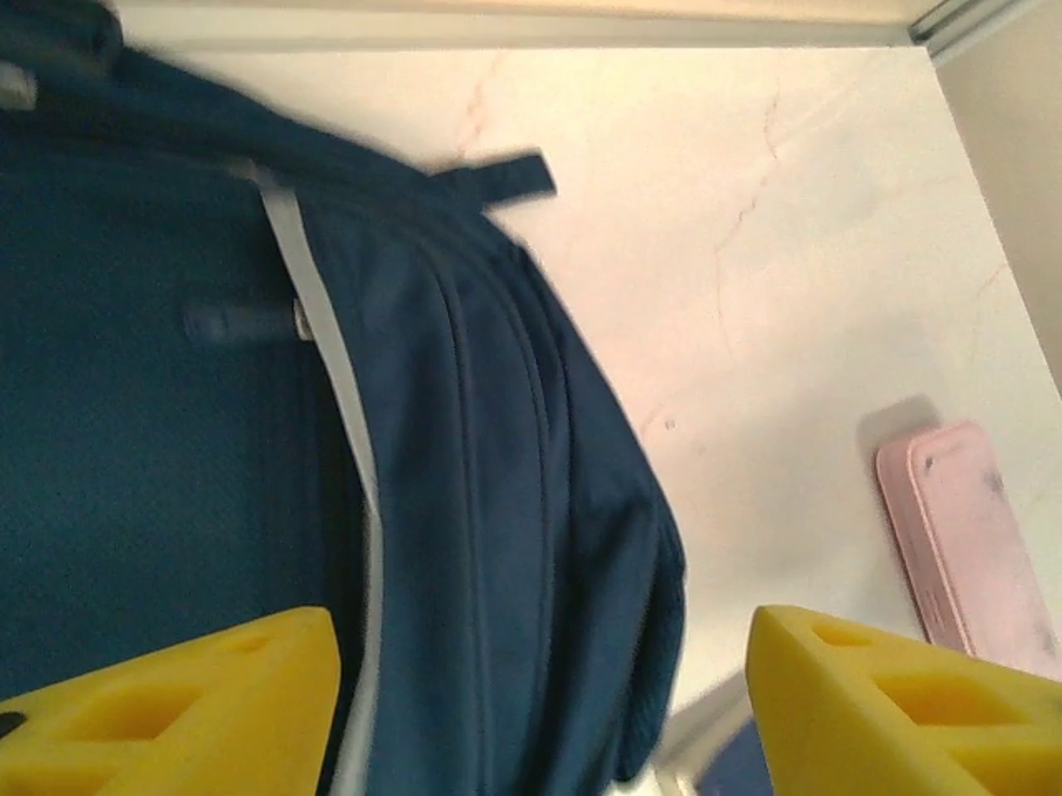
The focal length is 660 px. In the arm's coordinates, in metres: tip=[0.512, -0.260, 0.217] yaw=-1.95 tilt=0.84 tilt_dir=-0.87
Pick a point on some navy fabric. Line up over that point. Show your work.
Navy fabric: pixel (183, 493)
Spot straight below the gripper: (366, 610)
Offset right in the image: about -0.051 m
Offset up in the image: about 0.031 m
Image right, in the arm's axes = (cos(yaw), sin(yaw)) = (cos(-1.95), sin(-1.95)) = (-0.370, -0.929)
Image up, in the arm's axes = (-sin(yaw), cos(yaw)) = (0.929, -0.370)
Move = offset right * image right + offset up * image up = -0.051 * (-0.370, -0.929) + 0.031 * (0.929, -0.370) = (0.048, 0.036) m
Target = tip + move = (0.512, -0.260) + (0.048, 0.036) = (0.560, -0.224) m
Length of the move = sqrt(0.048^2 + 0.036^2) = 0.060 m
Lined up before moving (within 0.02 m)? 0.060 >= 0.02, so no
